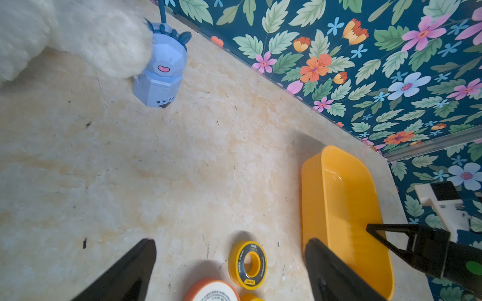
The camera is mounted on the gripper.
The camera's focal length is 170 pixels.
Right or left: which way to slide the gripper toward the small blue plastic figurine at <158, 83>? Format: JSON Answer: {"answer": "left"}
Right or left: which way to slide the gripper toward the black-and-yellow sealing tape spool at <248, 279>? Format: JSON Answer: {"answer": "right"}
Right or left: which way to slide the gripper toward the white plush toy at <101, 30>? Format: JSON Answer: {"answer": "left"}
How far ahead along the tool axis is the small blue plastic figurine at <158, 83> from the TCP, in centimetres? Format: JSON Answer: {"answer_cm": 16.7}
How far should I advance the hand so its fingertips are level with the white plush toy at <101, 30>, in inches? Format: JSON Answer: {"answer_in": 3.9}
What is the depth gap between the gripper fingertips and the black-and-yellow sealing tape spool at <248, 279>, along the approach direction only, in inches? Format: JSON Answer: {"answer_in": 2.6}
